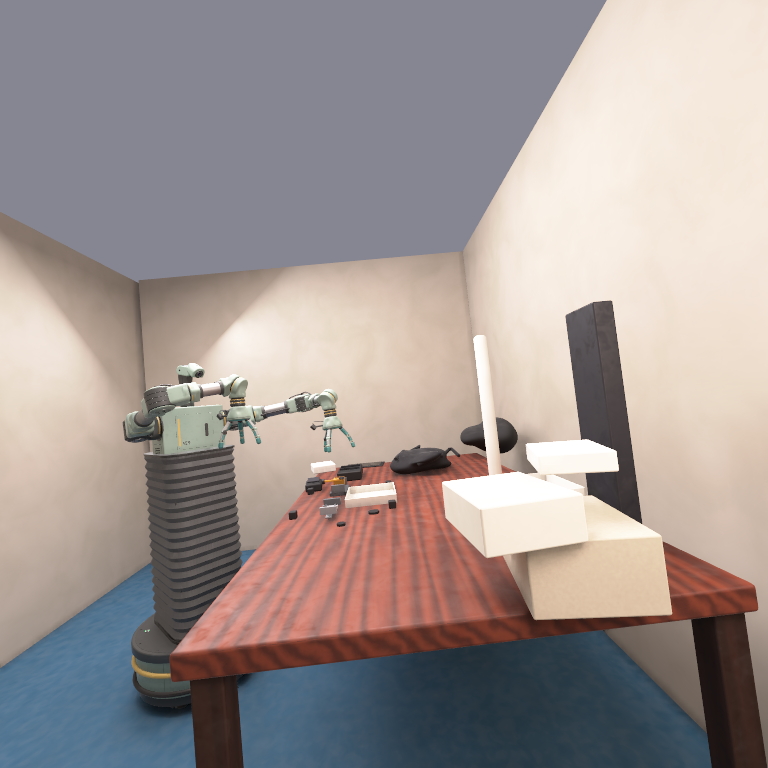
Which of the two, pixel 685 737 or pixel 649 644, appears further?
pixel 649 644

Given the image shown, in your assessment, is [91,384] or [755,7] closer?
[755,7]

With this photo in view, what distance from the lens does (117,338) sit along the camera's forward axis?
3.089 meters

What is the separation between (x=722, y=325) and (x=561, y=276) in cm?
87.1

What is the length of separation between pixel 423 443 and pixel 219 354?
2010 millimetres

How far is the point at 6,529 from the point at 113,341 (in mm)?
1524

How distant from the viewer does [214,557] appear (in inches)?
64.71

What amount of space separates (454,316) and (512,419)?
1217 millimetres

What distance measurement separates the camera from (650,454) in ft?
4.359

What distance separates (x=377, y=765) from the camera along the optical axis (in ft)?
3.963

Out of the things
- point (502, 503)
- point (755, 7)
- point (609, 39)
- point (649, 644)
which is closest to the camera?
point (502, 503)

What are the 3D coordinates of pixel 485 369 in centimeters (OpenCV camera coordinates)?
(44.5, -6.4, 163.9)

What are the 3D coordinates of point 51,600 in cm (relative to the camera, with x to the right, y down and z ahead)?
(-201.1, 130.9, 225.9)

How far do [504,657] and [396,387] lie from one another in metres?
2.150

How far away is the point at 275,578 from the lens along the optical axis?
897mm

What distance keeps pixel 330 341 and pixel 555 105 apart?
7.540ft

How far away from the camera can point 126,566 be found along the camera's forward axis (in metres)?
2.928

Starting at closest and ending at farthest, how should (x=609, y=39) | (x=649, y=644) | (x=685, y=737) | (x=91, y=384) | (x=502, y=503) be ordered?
(x=502, y=503) < (x=685, y=737) < (x=609, y=39) < (x=649, y=644) < (x=91, y=384)

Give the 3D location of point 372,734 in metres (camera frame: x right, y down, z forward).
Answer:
(-0.041, 1.242, 1.323)

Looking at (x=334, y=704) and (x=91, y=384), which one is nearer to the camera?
(x=334, y=704)

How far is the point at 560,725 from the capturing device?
50.56 inches

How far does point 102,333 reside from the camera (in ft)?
9.581

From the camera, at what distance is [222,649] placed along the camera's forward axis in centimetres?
64.5
